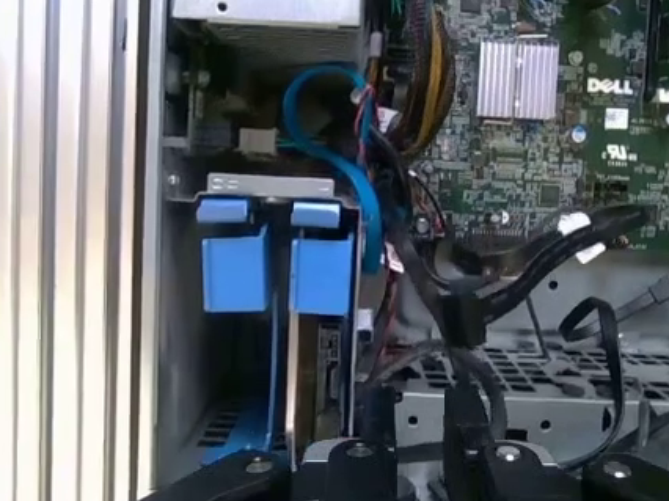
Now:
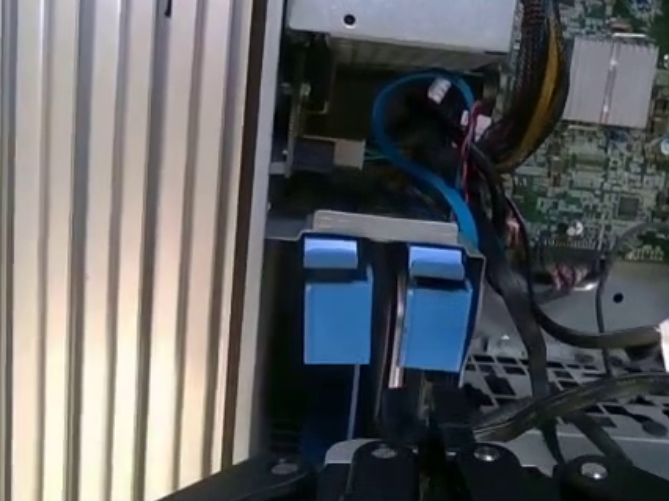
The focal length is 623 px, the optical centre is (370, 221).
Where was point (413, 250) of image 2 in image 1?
[297, 205]
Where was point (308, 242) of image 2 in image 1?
[204, 202]
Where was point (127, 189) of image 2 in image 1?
[91, 205]
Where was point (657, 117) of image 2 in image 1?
[568, 109]
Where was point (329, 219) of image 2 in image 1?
[220, 180]
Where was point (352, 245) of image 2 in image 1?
[243, 203]
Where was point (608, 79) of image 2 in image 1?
[516, 76]
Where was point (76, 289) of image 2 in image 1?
[46, 301]
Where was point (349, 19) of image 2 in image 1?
[221, 6]
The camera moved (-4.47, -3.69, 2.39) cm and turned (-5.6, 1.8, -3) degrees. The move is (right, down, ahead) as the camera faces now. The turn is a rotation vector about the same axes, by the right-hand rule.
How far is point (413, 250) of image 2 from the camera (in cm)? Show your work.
Match in image 1: (297, 205)
Lens distortion: small
Corrected for the turn = (297, 205) rotated by (5.6, -1.8, 3) degrees = (279, 139)
Shift in x = 279 − 413 = -134 px
Pixels from centre = 279 − 370 = -91 px
Depth = (focal length × move right − pixels from centre × move ahead) ÷ shift = (623 × (-4.47) − (-91) × 2.39) ÷ (-134) = (-2784.81 − (-217.49)) ÷ (-134) = -2567.32 ÷ (-134) = 19.2 cm
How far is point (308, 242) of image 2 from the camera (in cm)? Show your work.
Match in image 1: (204, 202)
Lens distortion: small
Corrected for the turn = (204, 202) rotated by (5.6, -1.8, 3) degrees = (184, 131)
Shift in x = 184 − 308 = -124 px
Pixels from centre = 184 − 370 = -186 px
Depth = (focal length × move right − pixels from centre × move ahead) ÷ shift = (623 × (-4.47) − (-186) × 2.39) ÷ (-124) = (-2784.81 − (-444.54)) ÷ (-124) = -2340.27 ÷ (-124) = 18.9 cm
